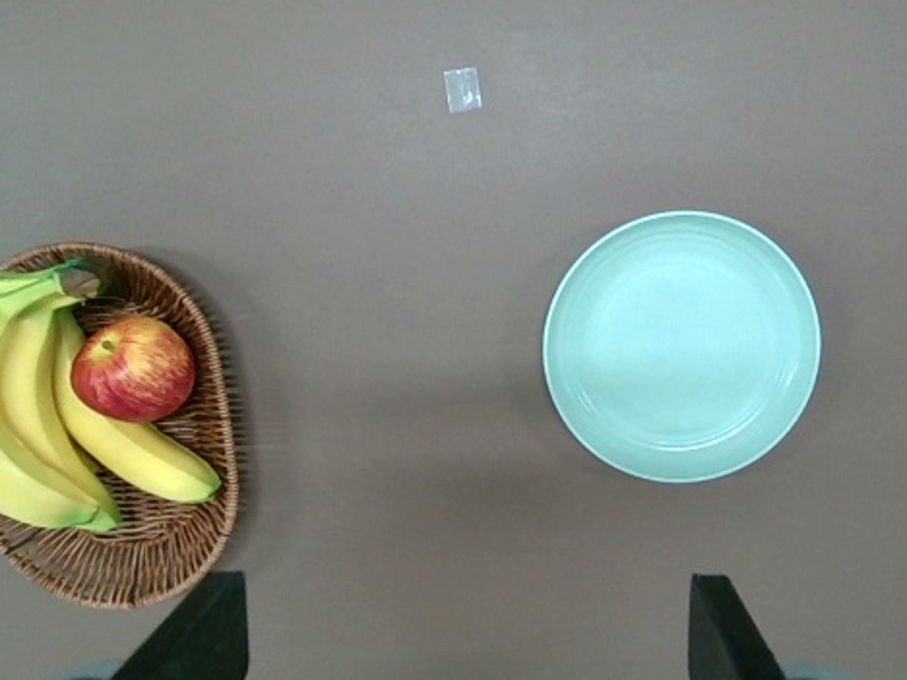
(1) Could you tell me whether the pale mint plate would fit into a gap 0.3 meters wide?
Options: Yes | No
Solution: Yes
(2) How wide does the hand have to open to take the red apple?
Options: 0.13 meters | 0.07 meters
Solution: 0.07 meters
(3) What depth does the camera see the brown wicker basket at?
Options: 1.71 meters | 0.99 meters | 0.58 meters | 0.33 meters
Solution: 0.58 meters
